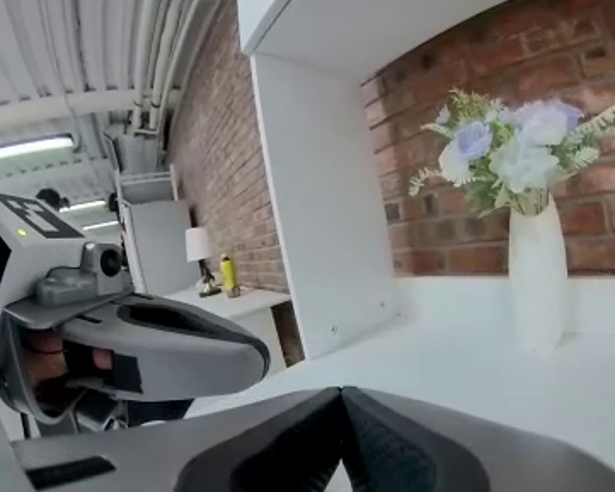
The distance from the camera to the point at x=312, y=201 is 41.6cm.
Measured point to point, the point at x=218, y=104 and the point at x=312, y=201 are 140.0cm apart.
From where the picture was taken, the point at x=132, y=361 is about 10.4cm away.
Measured point to point, the point at x=508, y=365 and the point at x=155, y=346 are 35.3cm apart.
The point at x=155, y=346 is at a depth of 10.9cm.
The point at x=218, y=104 is more remote from the camera than the point at x=259, y=346 by 130.5cm.
From the viewpoint of this photo, the point at x=270, y=218 is 111.5cm away.
